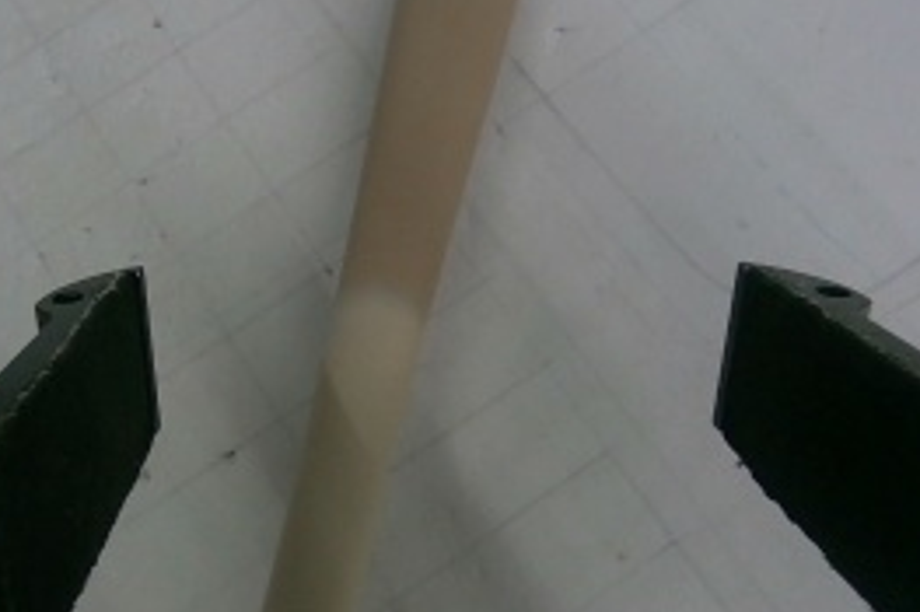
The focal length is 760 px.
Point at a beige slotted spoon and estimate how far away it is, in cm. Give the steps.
Pixel: (404, 281)
Opposite edges: (343, 268), (435, 289)
Apparent size = √((435 - 343)² + (289 - 268)²) = 94 px
Actual size ≈ 1.8 cm
Distance = focal length × actual size / apparent size = 760 × 1.8 / 94 = 14.6 cm
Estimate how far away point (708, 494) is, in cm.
13.2
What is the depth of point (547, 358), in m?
0.139
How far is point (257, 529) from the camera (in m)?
0.138
